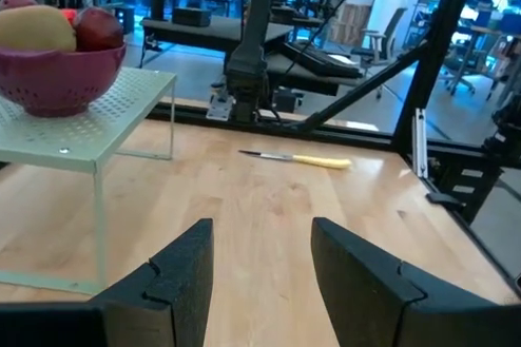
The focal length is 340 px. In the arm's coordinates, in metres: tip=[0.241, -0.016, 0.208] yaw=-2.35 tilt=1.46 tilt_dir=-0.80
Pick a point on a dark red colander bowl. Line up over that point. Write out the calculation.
Dark red colander bowl: pixel (52, 81)
Going straight down, the gripper lands: below the image
Gap right in the image ≈ -0.162 m
Gap up in the image ≈ 0.205 m
Image right, in the arm's axes = (cos(yaw), sin(yaw)) = (cos(-2.35), sin(-2.35)) = (-0.703, -0.711)
Image up, in the arm's axes = (-sin(yaw), cos(yaw)) = (0.711, -0.703)
Move = gap right × image right + gap up × image up = -0.162 × (-0.703, -0.711) + 0.205 × (0.711, -0.703) = (0.260, -0.029) m
New position = tip + move = (0.241, -0.016) + (0.260, -0.029) = (0.501, -0.045) m
Distance to move = √(0.260² + (-0.029)²) = 0.262 m
Lined up before the move (within 0.02 m)? 0.262 ≥ 0.02, so no
